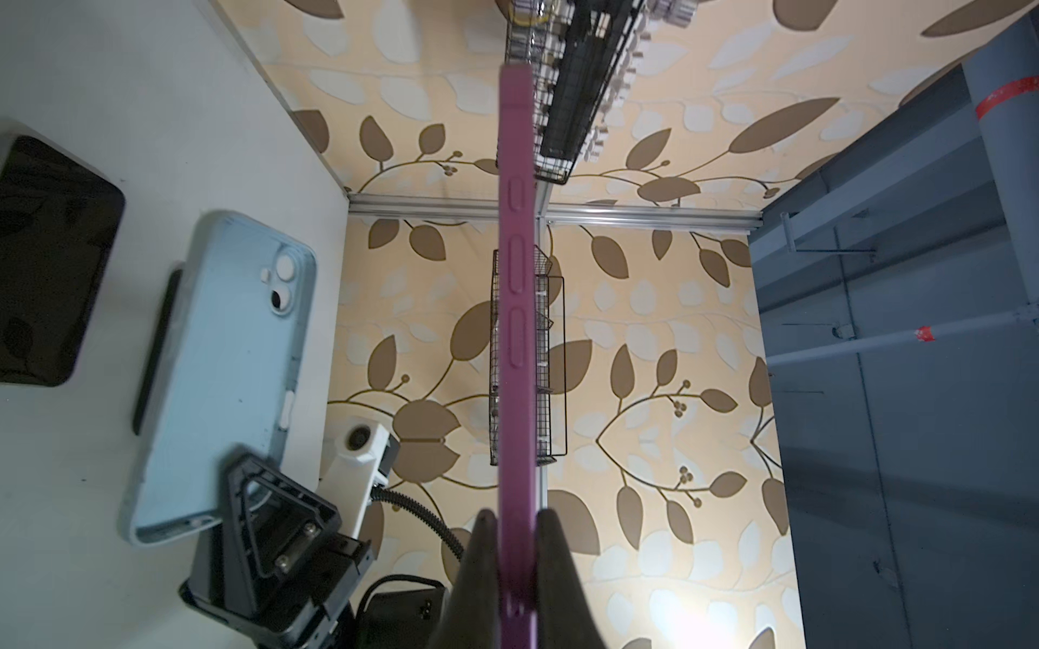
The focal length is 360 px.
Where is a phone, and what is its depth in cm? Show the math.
Location: (218, 409)
Opposite edges: (155, 370), (291, 406)
Span in pixels = √((291 - 155)² + (406 - 370)²) = 141 px
Physical span ≈ 7.2 cm
Distance = focal length × physical span / span in pixels = 360 × 7.2 / 141 = 18.4 cm
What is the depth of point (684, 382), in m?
0.80
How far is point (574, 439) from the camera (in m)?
0.75
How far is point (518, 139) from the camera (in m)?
0.08
